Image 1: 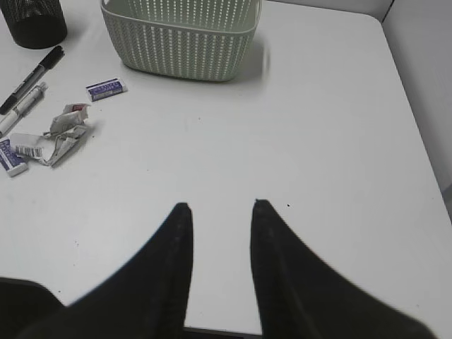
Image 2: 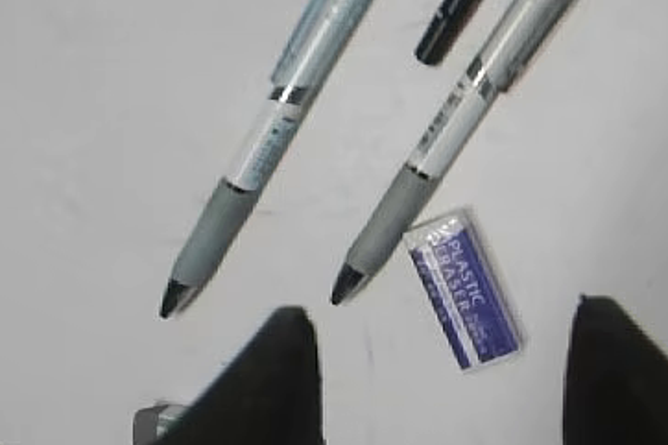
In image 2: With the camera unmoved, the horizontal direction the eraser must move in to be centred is left.
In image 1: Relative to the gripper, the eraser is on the left.
